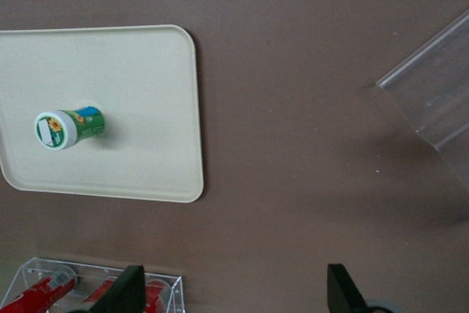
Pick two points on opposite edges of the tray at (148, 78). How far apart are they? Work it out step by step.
True span ≈ 27.3 cm
Opposite edges: (99, 28), (99, 196)
Span in pixels = 196 − 28 = 168 px
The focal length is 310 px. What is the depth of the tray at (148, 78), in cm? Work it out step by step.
Depth = focal length × true span ÷ span in pixels = 310 × 27.3 ÷ 168 = 50.4 cm
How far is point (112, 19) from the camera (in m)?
0.448
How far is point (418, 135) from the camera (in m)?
0.419
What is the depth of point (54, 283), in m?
0.569
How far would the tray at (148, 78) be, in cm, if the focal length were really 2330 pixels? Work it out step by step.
Depth = focal length × true span ÷ span in pixels = 2330 × 27.3 ÷ 168 = 378.6 cm
